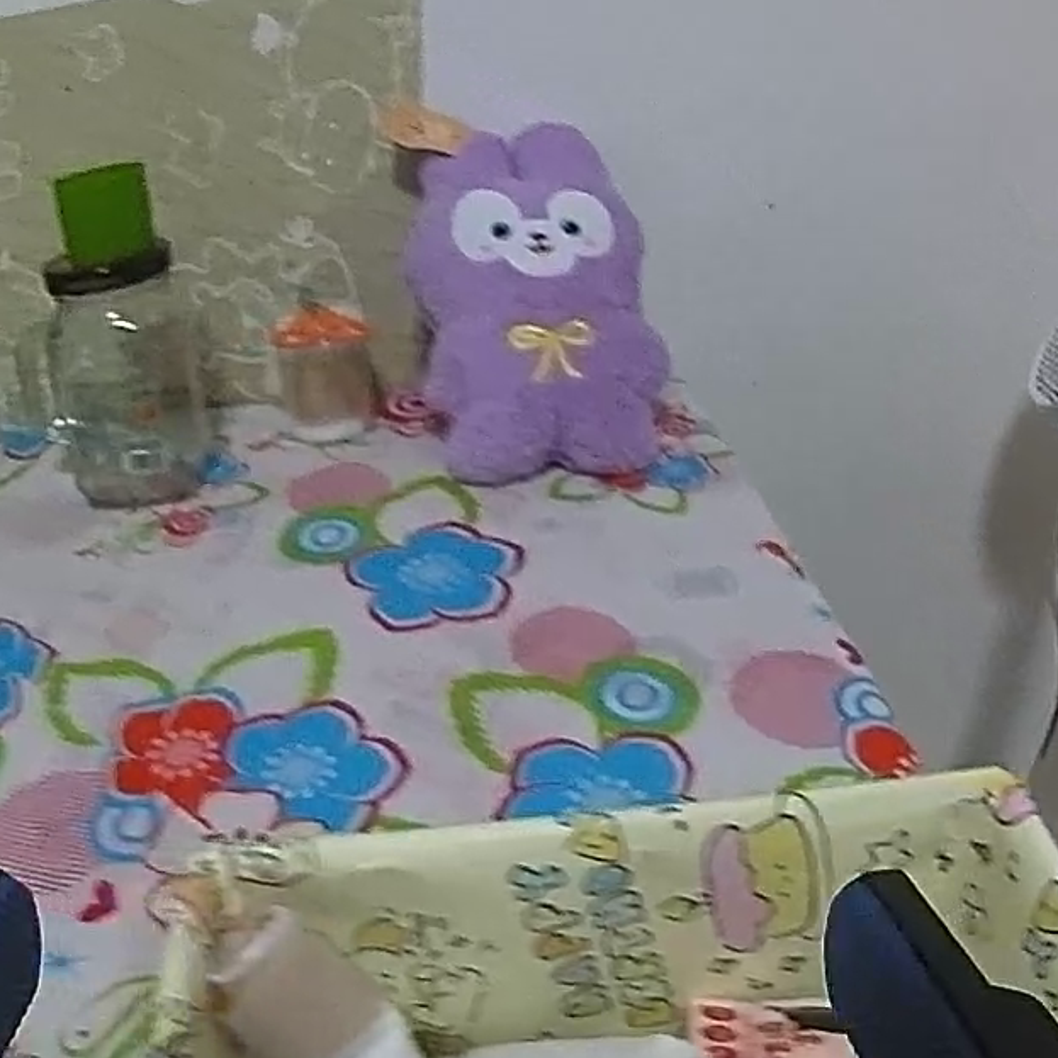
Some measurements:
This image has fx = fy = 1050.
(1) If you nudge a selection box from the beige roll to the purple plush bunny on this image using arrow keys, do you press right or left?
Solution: right
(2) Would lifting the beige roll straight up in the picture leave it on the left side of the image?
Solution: yes
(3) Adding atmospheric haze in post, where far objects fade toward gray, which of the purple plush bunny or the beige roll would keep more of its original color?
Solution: the beige roll
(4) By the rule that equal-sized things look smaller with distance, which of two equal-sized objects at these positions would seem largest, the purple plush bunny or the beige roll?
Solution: the beige roll
